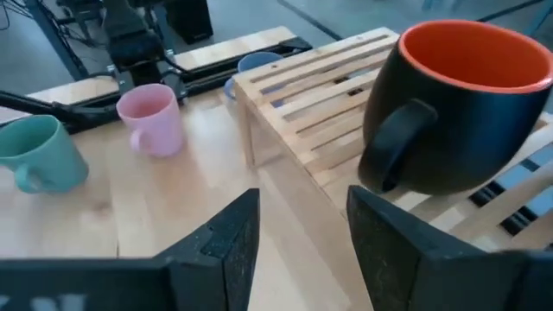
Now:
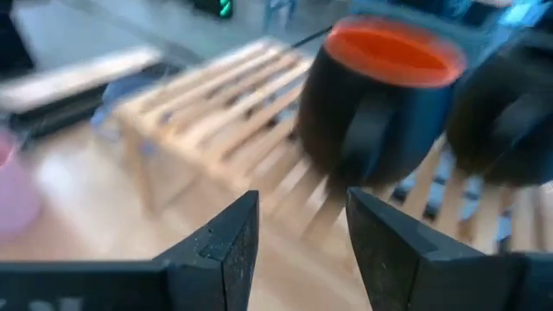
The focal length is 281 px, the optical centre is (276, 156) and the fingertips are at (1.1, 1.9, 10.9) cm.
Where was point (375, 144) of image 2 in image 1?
[399, 146]
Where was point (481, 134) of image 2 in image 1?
out of view
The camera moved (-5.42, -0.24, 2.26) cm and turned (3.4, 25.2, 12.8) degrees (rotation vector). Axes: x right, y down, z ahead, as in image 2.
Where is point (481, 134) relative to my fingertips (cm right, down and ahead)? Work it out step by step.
In image 1: out of view, so can't triangulate
Depth ≈ 22.8 cm
Right of the camera ≈ 16.9 cm
Down from the camera ≈ -1.8 cm
Offset = (right, down, depth) − fingertips = (16.9, -1.8, 22.8) − (1.1, 1.9, 10.9) = (15.8, -3.7, 11.9) cm
Between the fingers? no
